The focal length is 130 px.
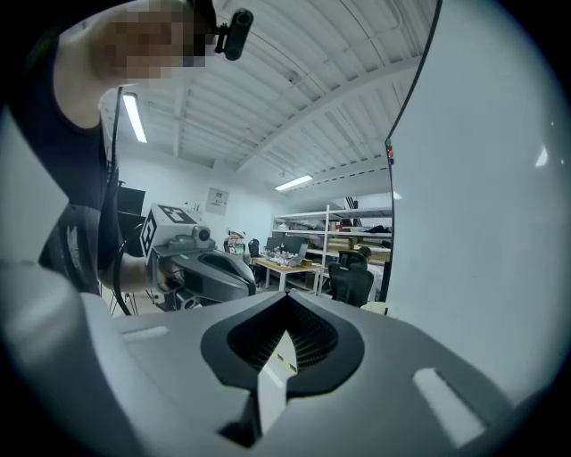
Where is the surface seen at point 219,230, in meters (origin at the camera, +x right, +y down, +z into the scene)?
(-1.498, 0.096, 2.792)

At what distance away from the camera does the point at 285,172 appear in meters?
3.14

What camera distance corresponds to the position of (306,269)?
2.14 meters

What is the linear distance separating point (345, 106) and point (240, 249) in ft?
8.52

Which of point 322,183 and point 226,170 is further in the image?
point 322,183

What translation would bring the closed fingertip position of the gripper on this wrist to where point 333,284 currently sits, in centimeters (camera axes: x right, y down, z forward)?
(49.0, 55.3, 120.3)

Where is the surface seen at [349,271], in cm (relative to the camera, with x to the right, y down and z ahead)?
(55.9, 40.9, 111.9)

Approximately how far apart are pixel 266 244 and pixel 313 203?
176.3 centimetres

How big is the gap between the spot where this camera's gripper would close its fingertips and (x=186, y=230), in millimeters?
162

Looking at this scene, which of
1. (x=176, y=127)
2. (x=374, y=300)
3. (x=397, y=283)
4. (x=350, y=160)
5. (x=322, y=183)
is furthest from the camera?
(x=322, y=183)

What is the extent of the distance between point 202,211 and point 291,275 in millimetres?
2531

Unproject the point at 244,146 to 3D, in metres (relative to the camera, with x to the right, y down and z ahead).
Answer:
(-0.820, -1.518, 2.298)

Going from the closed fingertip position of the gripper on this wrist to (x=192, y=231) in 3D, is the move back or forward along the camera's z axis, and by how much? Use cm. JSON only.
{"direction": "forward", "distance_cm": 7.5}

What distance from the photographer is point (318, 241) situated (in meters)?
4.62

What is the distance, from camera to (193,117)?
1.50m

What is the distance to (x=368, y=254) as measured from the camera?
136.3cm

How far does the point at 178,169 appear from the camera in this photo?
2.35 meters

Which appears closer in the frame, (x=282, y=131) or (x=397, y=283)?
(x=397, y=283)

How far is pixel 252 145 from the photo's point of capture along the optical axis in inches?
88.41

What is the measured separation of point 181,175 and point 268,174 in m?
2.06

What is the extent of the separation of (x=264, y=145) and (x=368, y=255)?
2.20m

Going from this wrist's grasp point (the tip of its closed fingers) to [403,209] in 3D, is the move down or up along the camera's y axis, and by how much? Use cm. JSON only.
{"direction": "up", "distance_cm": 11.5}

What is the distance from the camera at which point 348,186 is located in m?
2.89

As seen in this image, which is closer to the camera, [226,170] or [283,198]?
[226,170]

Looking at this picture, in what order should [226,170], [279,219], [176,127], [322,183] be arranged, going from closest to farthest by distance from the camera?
1. [176,127]
2. [226,170]
3. [322,183]
4. [279,219]

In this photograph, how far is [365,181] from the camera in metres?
2.59

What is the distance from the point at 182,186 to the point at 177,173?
31.7cm
